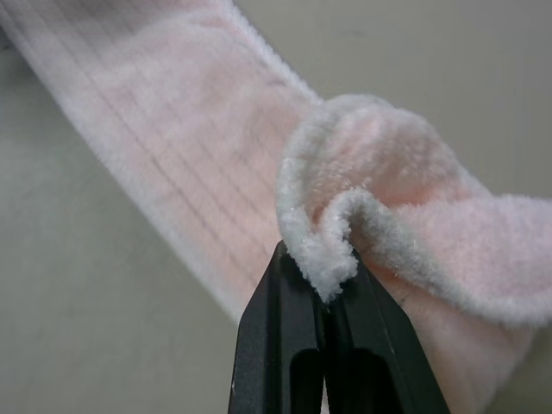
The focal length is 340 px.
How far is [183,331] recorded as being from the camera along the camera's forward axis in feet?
0.448

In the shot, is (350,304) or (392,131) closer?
(350,304)

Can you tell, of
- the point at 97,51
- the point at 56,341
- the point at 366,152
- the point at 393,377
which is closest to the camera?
the point at 393,377

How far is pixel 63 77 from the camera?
181 millimetres

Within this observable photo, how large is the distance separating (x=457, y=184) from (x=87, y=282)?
15.1 centimetres

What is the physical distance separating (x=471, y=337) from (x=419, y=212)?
0.036m

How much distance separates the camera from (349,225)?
78mm

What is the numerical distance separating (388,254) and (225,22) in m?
0.184

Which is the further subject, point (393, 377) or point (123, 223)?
point (123, 223)

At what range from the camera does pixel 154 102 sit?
0.163 metres

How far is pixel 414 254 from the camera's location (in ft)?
0.268

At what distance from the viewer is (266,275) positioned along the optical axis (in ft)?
0.239

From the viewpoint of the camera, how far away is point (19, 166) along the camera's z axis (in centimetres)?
16.5

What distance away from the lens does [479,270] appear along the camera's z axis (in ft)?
0.304

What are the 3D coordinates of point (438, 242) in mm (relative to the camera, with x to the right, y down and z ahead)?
(47, 10, 96)

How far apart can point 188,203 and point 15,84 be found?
13.3 centimetres

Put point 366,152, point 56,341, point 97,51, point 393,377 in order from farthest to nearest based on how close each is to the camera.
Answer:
point 97,51
point 56,341
point 366,152
point 393,377

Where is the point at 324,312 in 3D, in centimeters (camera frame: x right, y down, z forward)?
(1.0, 2.1, 6.7)

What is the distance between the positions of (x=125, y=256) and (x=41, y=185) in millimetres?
58

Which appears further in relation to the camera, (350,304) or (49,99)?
(49,99)

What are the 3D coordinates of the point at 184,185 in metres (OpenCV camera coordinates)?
(-0.036, -0.009, 0.140)

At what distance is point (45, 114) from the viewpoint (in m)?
0.178

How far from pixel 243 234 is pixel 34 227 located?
101 millimetres
